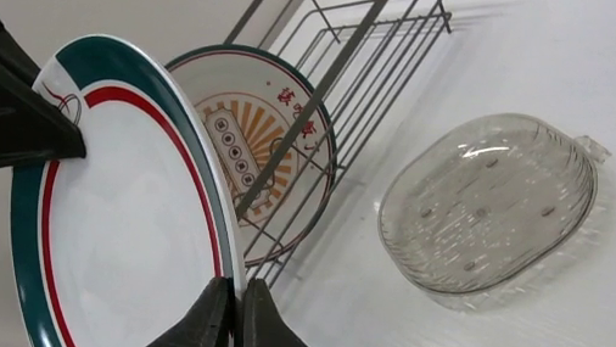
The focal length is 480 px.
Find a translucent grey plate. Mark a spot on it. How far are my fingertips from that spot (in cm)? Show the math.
Where the fingertips would meet: pixel (239, 289), depth ~ 14.9 cm
Translucent grey plate: pixel (503, 189), depth ~ 35.2 cm
Forward = object depth - fingertip depth = 35.2 - 14.9 = 20.3 cm
Right of the fingertips ~ 18.8 cm
Down from the fingertips ~ -4.8 cm
Total distance = sqrt(forward**2 + right**2 + down**2) = sqrt(20.3**2 + 18.8**2 + (-4.8)**2) = 28.1 cm
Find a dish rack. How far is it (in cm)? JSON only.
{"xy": [359, 35], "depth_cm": 39.8}
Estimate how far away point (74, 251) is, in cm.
23.6
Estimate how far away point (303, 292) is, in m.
0.440
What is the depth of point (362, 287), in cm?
39.6
